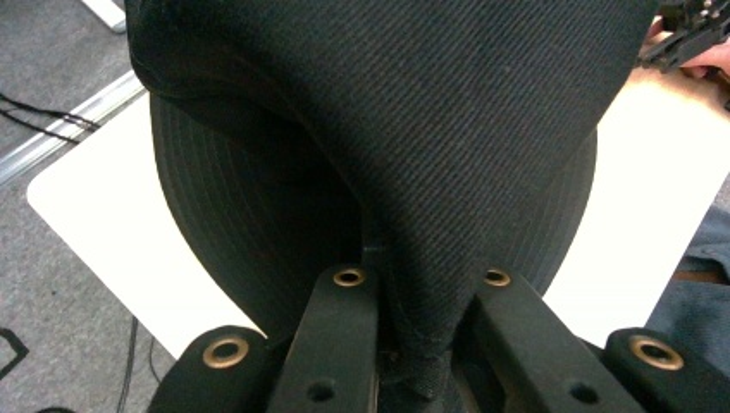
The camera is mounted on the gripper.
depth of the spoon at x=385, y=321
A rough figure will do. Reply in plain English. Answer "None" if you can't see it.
None
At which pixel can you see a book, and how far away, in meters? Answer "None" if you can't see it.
None
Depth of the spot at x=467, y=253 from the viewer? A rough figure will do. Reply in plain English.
In camera coordinates, the spot at x=467, y=253 has a depth of 0.06 m.
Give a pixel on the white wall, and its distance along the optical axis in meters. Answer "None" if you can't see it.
None
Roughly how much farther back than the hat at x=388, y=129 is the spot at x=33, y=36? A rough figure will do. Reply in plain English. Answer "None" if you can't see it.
The camera's distance to the spot at x=33, y=36 is greater than its distance to the hat at x=388, y=129 by 1.19 m.
